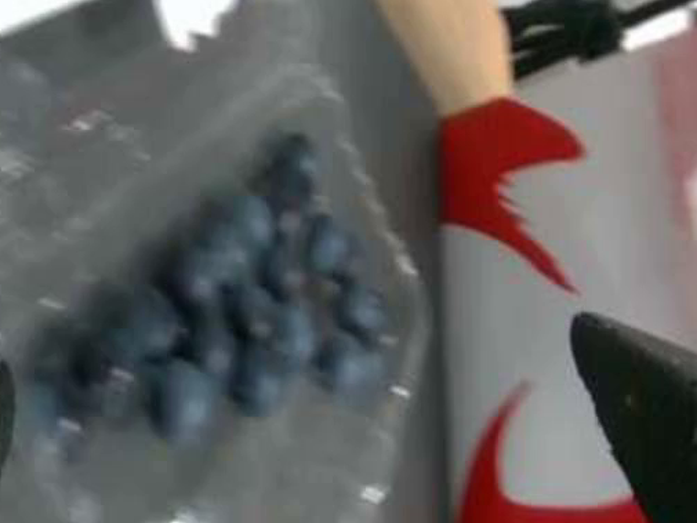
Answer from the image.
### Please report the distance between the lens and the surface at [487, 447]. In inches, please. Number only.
16.1

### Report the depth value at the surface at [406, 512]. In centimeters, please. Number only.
35.8

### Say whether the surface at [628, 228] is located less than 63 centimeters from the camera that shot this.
yes

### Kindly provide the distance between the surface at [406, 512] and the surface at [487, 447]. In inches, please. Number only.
2.9

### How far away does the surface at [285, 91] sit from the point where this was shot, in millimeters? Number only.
318

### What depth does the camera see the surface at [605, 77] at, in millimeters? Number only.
456

